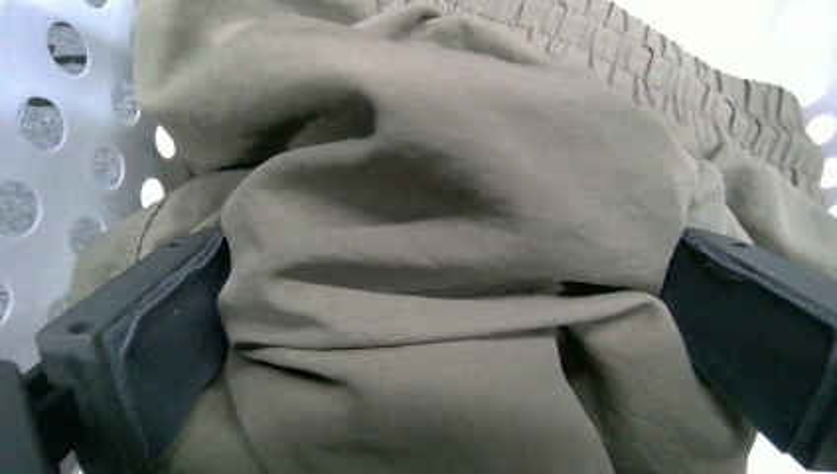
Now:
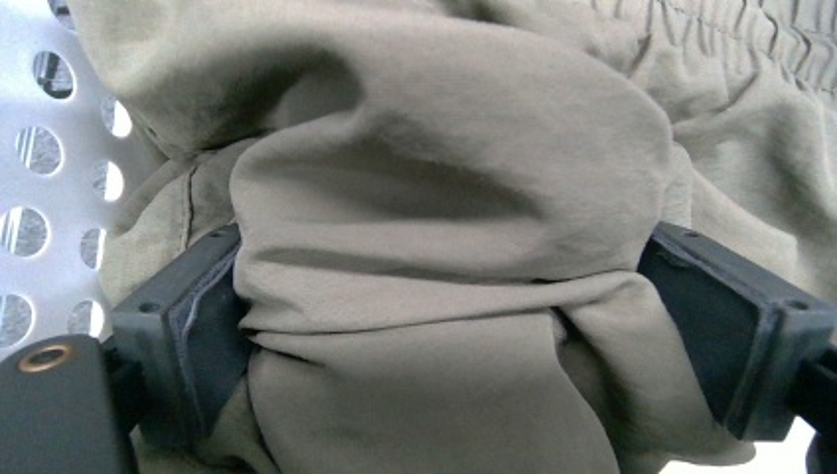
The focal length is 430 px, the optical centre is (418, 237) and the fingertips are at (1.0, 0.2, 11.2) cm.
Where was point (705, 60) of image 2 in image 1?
[681, 128]
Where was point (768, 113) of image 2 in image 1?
[734, 175]
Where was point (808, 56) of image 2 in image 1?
[760, 135]
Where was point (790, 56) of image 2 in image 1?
[746, 134]
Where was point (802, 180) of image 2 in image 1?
[764, 233]
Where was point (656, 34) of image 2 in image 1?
[643, 102]
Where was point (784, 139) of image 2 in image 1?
[746, 197]
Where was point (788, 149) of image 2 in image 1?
[750, 206]
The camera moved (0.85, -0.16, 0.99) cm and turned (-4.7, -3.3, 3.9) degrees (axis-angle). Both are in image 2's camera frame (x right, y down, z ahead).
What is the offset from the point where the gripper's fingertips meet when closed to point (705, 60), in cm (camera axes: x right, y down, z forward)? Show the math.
In image 1: (681, 128)
Lens distortion: small
Corrected for the turn = (681, 128) rotated by (4.7, 3.3, -3.9) degrees = (714, 65)
Parallax in x = 714 − 705 = 9 px, too small to triangulate
Depth by eye ≈ 11.9 cm
Right of the camera = (x − centre x) × depth / focal length = (705 − 418) × 11.9 / 430 = 7.9 cm
Down from the camera = (y − centre y) × depth / focal length = (60 − 237) × 11.9 / 430 = -4.9 cm
Offset = (right, down, depth) − fingertips = (7.9, -4.9, 11.9) − (1.0, 0.2, 11.2) = (6.9, -5.1, 0.7) cm
If I closed now, would that point be between the fingertips? no
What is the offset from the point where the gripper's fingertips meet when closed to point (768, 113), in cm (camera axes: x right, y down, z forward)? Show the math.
In image 1: (734, 175)
Lens distortion: small
Corrected for the turn = (734, 175) rotated by (4.7, 3.3, -3.9) degrees = (774, 111)
Parallax in x = 774 − 768 = 6 px, too small to triangulate
Depth by eye ≈ 12.1 cm
Right of the camera ≈ 10.0 cm
Down from the camera ≈ -3.5 cm
Offset = (right, down, depth) − fingertips = (10.0, -3.5, 12.1) − (1.0, 0.2, 11.2) = (9.0, -3.7, 0.9) cm
If I closed now, would that point be between the fingertips? no
